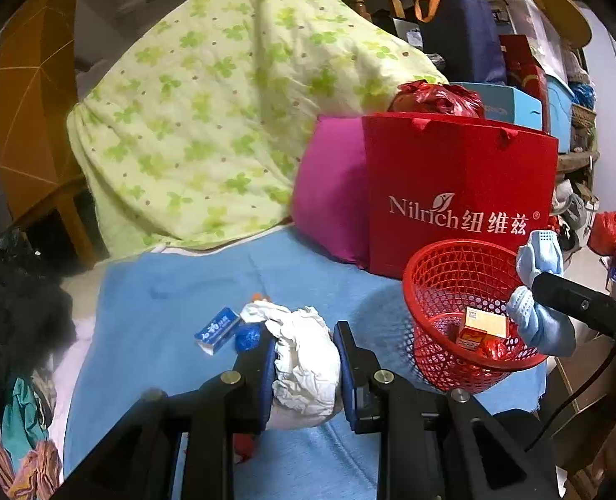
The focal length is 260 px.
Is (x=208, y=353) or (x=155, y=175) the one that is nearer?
(x=208, y=353)

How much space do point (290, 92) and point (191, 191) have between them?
0.524m

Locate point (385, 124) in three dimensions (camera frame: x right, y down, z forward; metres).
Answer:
(0.117, -0.191, 0.342)

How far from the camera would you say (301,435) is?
263 mm

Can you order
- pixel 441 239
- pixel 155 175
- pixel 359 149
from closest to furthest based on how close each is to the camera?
pixel 441 239 → pixel 359 149 → pixel 155 175

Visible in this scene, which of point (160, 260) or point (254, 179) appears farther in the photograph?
point (254, 179)

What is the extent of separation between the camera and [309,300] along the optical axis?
1.628ft

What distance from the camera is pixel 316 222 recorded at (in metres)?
0.621

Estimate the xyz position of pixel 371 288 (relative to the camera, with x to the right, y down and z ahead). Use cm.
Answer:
(12.8, 7.7, 49.8)

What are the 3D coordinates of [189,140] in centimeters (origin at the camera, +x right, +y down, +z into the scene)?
(-47.1, -44.9, 88.6)

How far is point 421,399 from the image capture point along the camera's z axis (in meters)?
0.066

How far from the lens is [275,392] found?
0.088 m

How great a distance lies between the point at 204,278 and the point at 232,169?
50.9 cm

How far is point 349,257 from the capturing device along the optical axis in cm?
57.7

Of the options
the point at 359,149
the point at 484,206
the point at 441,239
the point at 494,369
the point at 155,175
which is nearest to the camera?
the point at 494,369

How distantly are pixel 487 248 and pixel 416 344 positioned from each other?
191 millimetres

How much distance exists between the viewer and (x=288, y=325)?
0.335ft

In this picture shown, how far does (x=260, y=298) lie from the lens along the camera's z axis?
0.506 meters

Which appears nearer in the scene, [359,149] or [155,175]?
[359,149]

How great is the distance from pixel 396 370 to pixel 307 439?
158 millimetres

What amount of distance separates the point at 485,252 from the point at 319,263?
0.376 m

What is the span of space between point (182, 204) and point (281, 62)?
0.630 metres

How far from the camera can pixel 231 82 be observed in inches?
33.43
